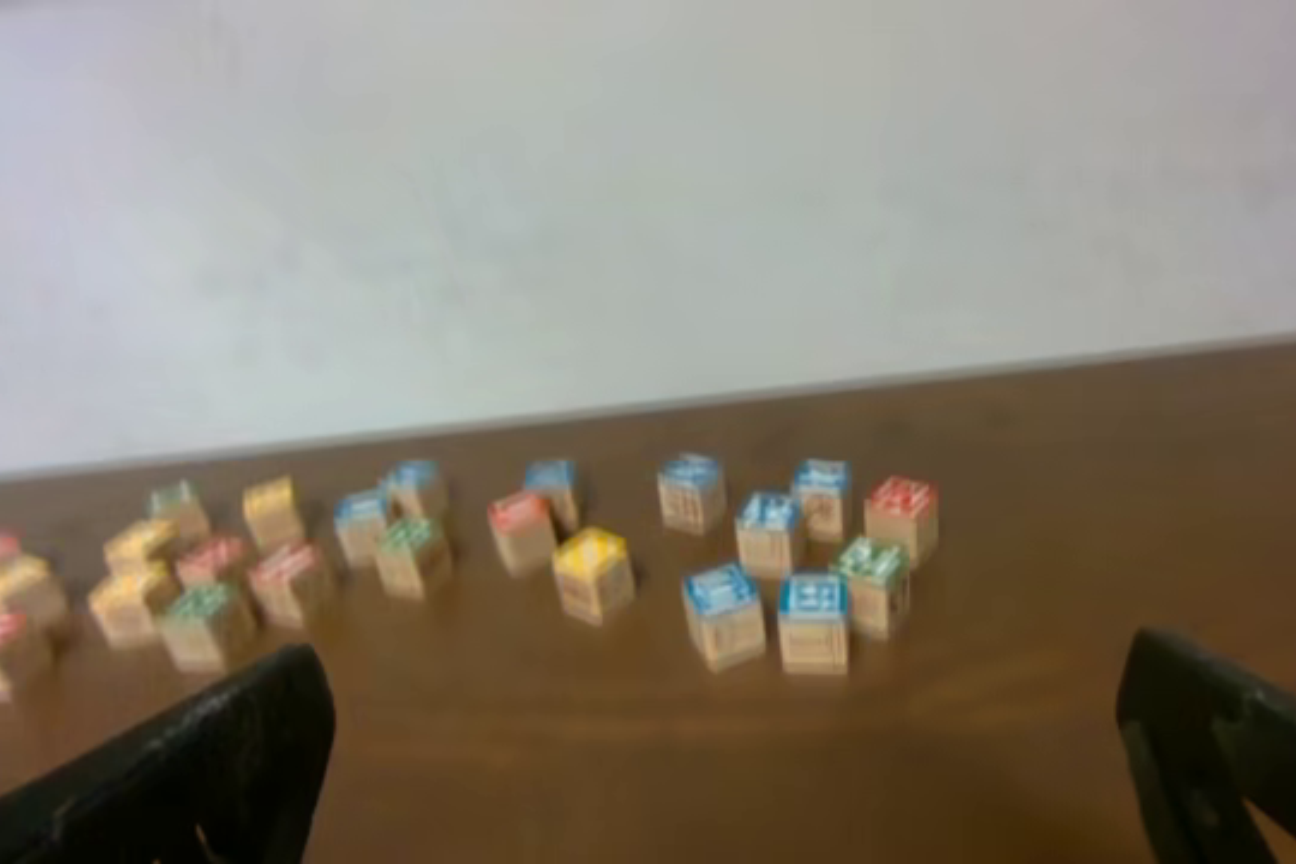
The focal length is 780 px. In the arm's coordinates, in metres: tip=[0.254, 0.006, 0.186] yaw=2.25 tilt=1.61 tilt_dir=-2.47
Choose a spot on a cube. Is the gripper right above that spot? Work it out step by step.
Cube: pixel (591, 567)
Spot straight below the gripper: below the picture
Offset right in the picture ≈ -0.083 m
Offset up in the picture ≈ 0.266 m
Picture right, in the arm's axes = (cos(yaw), sin(yaw)) = (cos(2.25), sin(2.25)) = (-0.628, 0.778)
Picture up, in the arm's axes = (-sin(yaw), cos(yaw)) = (-0.778, -0.628)
Move = offset right * picture right + offset up * picture up = -0.083 * (-0.628, 0.778) + 0.266 * (-0.778, -0.628) = (-0.155, -0.232) m
Target = tip + move = (0.254, 0.006) + (-0.155, -0.232) = (0.099, -0.226) m
Distance to move = sqrt((-0.155)^2 + (-0.232)^2) = 0.279 m
Lined up (within 0.02 m)? 0.279 >= 0.02, so no
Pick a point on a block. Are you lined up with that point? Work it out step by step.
Block: pixel (726, 620)
Spot straight below the gripper: below the picture
Offset right in the picture ≈ -0.016 m
Offset up in the picture ≈ 0.221 m
Picture right, in the arm's axes = (cos(yaw), sin(yaw)) = (cos(2.25), sin(2.25)) = (-0.628, 0.778)
Picture up, in the arm's axes = (-sin(yaw), cos(yaw)) = (-0.778, -0.628)
Move = offset right * picture right + offset up * picture up = -0.016 * (-0.628, 0.778) + 0.221 * (-0.778, -0.628) = (-0.162, -0.151) m
Target = tip + move = (0.254, 0.006) + (-0.162, -0.151) = (0.092, -0.145) m
Distance to move = sqrt((-0.162)^2 + (-0.151)^2) = 0.221 m
Lined up (within 0.02 m)? 0.221 >= 0.02, so no
